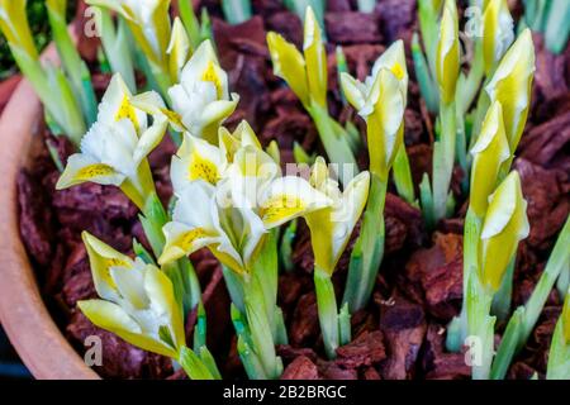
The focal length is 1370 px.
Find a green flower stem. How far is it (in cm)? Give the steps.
Pixel: (468, 271)
Endpoints: (455, 351), (474, 211)
Size in the image = √((474 - 455)² + (351 - 211)²) = 141 px
Real size ≈ 5.6 cm
Distance = focal length · real size / size in the image = 1370 · 5.6 / 141 = 54.4 cm
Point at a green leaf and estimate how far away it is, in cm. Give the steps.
Pixel: (194, 365)
Endpoints: (180, 349), (208, 379)
Size in the image = √((208 - 180)² + (379 - 349)²) = 41 px
Real size ≈ 1.6 cm
Distance = focal length · real size / size in the image = 1370 · 1.6 / 41 = 53.5 cm
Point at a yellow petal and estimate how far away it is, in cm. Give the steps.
Pixel: (514, 86)
Endpoints: (511, 152), (526, 29)
Size in the image = √((526 - 511)² + (152 - 29)²) = 124 px
Real size ≈ 4.6 cm
Distance = focal length · real size / size in the image = 1370 · 4.6 / 124 = 50.8 cm
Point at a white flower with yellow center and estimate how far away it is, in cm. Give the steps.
Pixel: (233, 219)
Endpoints: (166, 237), (323, 195)
Size in the image = √((323 - 166)² + (237 - 195)²) = 163 px
Real size ≈ 5.9 cm
Distance = focal length · real size / size in the image = 1370 · 5.9 / 163 = 49.6 cm
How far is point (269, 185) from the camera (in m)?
0.498
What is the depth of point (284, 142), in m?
0.687
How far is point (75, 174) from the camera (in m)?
0.525
